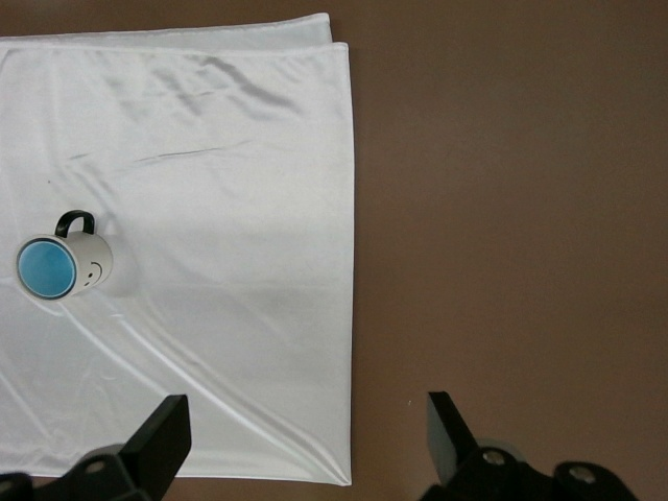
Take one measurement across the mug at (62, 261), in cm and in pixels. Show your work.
Real span ≈ 8.4 cm
Opposite edges: (48, 235), (78, 291)
Span in the image = √((78 - 48)² + (291 - 235)²) = 64 px
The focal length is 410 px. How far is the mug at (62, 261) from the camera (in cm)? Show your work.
Depth = focal length × real span / span in the image = 410 × 8.4 / 64 = 53.8 cm
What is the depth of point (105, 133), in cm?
58.8
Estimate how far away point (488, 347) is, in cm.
61.1
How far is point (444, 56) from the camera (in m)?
0.544
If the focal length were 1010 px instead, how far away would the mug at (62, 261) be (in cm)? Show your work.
Depth = focal length × real span / span in the image = 1010 × 8.4 / 64 = 132.6 cm
